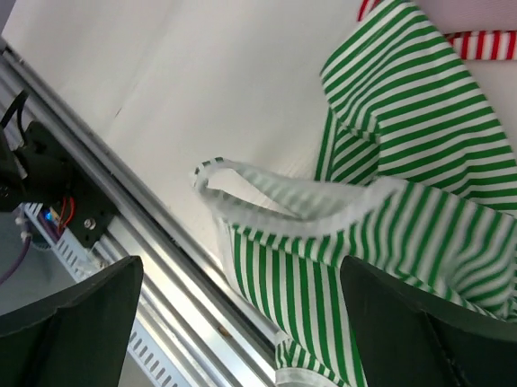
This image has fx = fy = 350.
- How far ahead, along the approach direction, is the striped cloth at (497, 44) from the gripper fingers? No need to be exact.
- That'd be 18 cm.
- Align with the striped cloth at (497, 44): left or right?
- Right, as far as I can tell.
